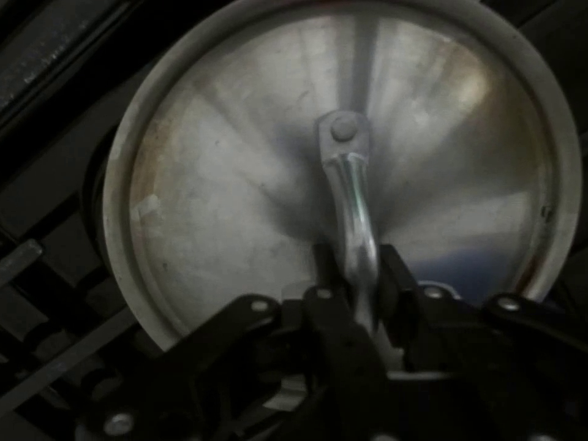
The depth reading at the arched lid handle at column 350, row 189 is 6.3 in.
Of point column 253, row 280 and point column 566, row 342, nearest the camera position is point column 566, row 342.
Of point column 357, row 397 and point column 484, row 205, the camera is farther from point column 484, row 205.
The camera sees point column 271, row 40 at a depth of 6.3 in.
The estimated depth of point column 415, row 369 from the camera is 5.0 in.
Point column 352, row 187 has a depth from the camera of 6.3 in.
